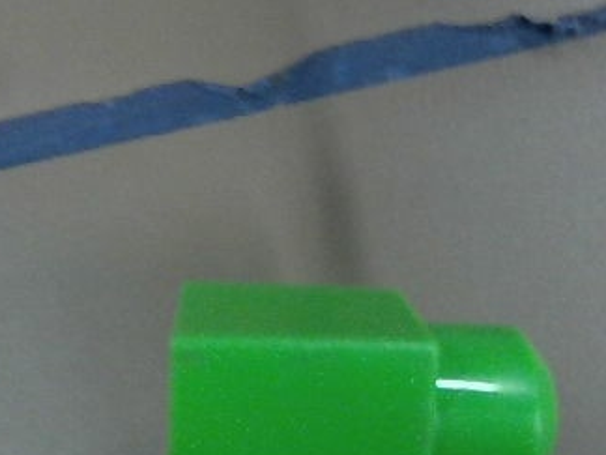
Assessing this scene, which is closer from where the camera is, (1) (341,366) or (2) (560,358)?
(1) (341,366)

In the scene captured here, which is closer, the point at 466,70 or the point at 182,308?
the point at 182,308

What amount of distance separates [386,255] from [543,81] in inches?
2.01

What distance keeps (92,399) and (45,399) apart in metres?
0.01

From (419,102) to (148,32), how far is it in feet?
0.20

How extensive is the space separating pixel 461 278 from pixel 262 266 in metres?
0.04

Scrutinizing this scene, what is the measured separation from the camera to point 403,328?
132 mm

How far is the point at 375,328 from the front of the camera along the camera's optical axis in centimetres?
13.1

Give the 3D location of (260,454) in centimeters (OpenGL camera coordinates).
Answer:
(-0.6, -3.2, -12.5)

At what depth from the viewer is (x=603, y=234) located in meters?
0.20

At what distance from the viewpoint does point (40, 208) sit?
18.7 cm

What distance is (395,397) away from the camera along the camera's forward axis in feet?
0.41

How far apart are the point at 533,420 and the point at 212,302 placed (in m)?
0.05

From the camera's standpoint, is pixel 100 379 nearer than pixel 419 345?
No

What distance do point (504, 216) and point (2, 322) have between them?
0.11 metres

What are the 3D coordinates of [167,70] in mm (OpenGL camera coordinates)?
(-29, 34, -185)

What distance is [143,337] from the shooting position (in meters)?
0.19

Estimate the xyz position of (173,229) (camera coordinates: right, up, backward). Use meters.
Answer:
(-0.028, 0.000, -0.189)

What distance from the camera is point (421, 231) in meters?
0.19

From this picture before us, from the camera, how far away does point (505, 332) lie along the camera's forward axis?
15.2 cm

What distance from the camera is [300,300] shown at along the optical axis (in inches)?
5.66
